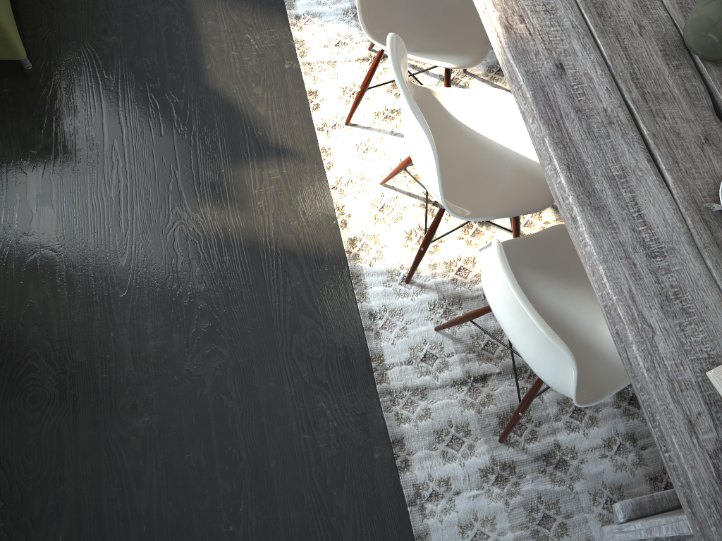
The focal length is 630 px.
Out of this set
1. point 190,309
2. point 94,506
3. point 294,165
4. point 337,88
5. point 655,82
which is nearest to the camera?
point 655,82

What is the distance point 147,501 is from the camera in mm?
1714

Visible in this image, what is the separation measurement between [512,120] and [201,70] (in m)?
1.22

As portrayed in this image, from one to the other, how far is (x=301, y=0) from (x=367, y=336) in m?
1.48

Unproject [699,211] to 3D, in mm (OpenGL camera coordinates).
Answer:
(714, 124, -1317)

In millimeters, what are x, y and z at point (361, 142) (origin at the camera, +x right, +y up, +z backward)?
(1, 468, -2285)

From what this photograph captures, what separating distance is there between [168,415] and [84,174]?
91 cm

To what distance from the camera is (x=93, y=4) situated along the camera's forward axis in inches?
97.7

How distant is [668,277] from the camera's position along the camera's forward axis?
1.24 m

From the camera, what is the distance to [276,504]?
1738 mm

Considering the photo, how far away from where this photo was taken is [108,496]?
171 centimetres

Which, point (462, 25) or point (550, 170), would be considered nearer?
point (550, 170)

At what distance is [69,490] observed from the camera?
1710mm

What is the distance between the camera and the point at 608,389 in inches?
58.7

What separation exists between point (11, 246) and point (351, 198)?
1117mm

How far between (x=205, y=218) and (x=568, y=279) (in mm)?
1183

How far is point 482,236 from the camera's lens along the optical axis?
84.9 inches

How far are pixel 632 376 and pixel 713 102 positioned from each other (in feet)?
2.44

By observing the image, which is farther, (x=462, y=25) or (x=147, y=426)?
(x=462, y=25)

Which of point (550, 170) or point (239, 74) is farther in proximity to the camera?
point (239, 74)

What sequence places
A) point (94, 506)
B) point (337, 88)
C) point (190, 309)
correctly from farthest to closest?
1. point (337, 88)
2. point (190, 309)
3. point (94, 506)

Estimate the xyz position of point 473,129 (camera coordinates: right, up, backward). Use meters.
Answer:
(0.33, 0.42, -1.85)

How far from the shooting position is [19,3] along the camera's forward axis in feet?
8.05
